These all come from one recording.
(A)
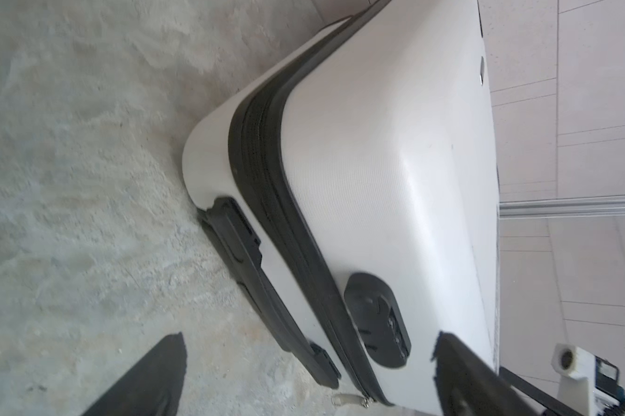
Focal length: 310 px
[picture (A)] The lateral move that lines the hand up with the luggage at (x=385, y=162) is 4.0 centimeters to the right.
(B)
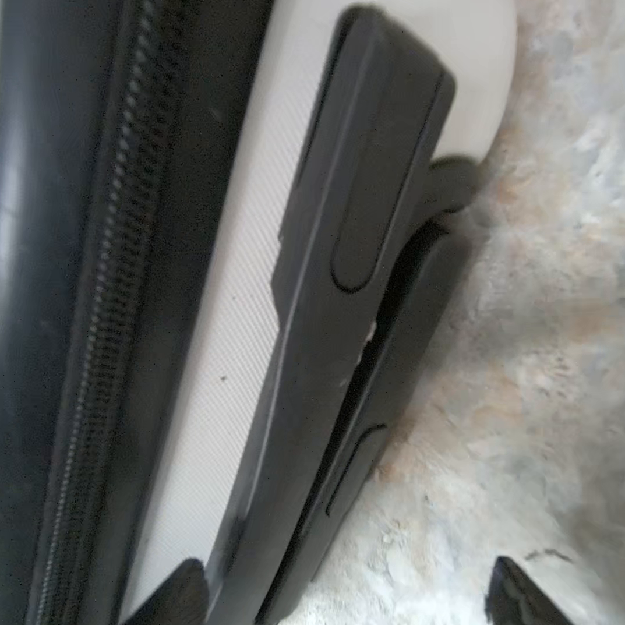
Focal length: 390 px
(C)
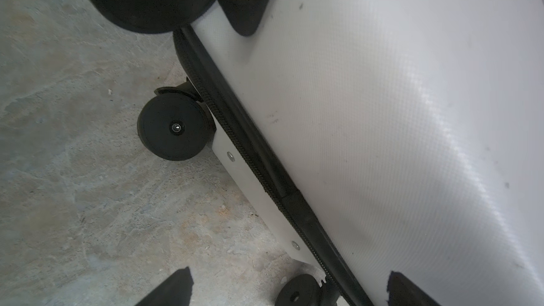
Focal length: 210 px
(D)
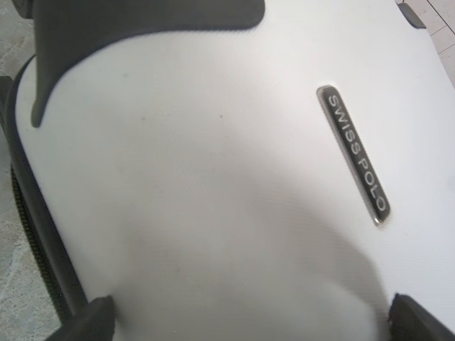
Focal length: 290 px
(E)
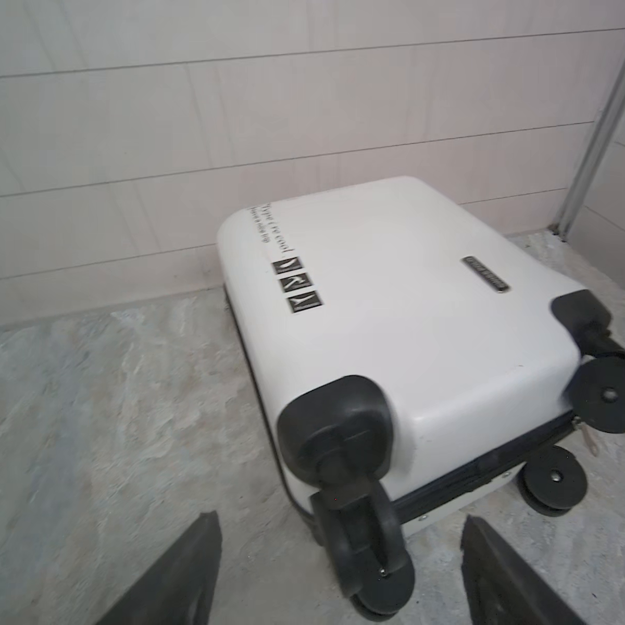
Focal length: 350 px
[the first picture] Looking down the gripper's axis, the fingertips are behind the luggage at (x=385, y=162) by 8.2 centimeters.
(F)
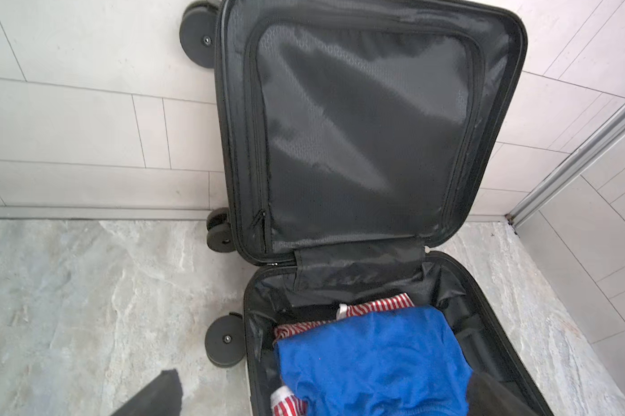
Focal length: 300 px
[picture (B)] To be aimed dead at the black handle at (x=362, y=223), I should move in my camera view up.
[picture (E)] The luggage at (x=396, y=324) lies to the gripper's right.
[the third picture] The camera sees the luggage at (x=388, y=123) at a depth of 7.3 centimeters.
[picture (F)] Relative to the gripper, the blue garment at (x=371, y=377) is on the right.
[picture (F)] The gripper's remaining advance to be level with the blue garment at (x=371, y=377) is 20.5 centimeters.
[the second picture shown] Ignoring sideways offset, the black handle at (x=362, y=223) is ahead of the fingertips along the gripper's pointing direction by 1.7 centimeters.
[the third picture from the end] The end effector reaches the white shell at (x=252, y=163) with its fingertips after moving 0.2 centimeters to the right, 3.9 centimeters up and 2.3 centimeters forward.
